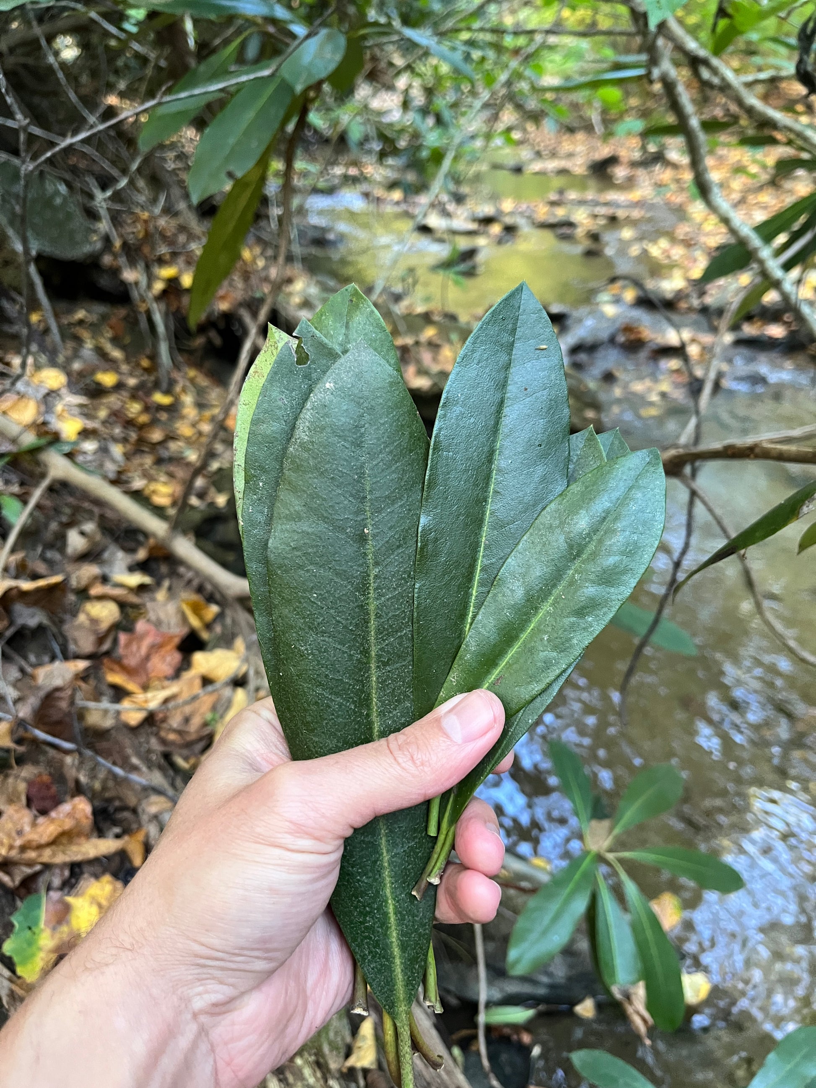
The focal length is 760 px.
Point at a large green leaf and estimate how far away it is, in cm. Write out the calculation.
Position in the image: (352, 633)
Edge pixels: (342, 361), (396, 1019)
Size in the image = sqrt((396 - 342)**2 + (1019 - 361)**2) = 660 px
Real size ~ 20.5 cm
Depth = focal length * real size / size in the image = 760 * 20.5 / 660 = 23.6 cm
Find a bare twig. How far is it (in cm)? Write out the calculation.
Position in the image: (258, 320)
Edge pixels: (170, 529), (307, 101)
Size in the image = sqrt((307 - 170)**2 + (529 - 101)**2) = 449 px
Real size ~ 26.5 cm
Depth = focal length * real size / size in the image = 760 * 26.5 / 449 = 44.9 cm
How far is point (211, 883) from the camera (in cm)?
25.3
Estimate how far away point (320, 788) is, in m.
0.240
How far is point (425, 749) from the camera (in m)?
0.237
